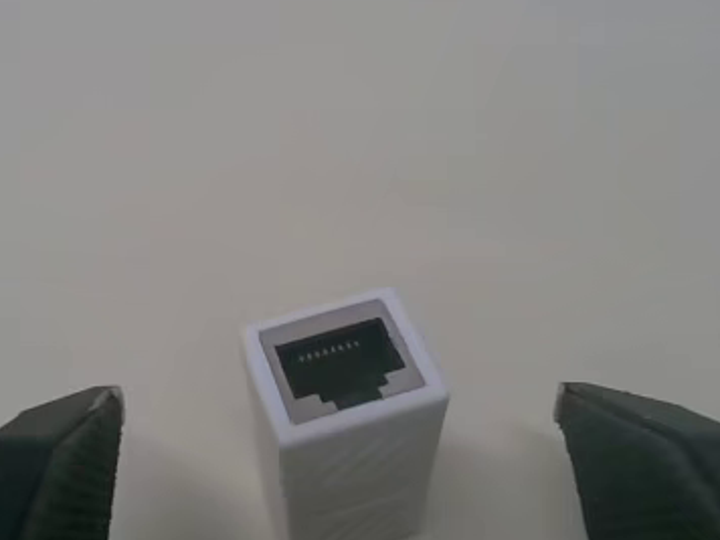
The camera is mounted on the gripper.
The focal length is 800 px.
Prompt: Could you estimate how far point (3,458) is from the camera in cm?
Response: Estimated at 6.8 cm.

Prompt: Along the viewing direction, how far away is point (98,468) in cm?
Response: 8.7 cm from the camera.

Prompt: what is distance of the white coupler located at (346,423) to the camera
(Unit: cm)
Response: Looks like 8.7 cm.

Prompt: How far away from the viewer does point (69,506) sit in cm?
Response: Somewhere near 7.3 cm.

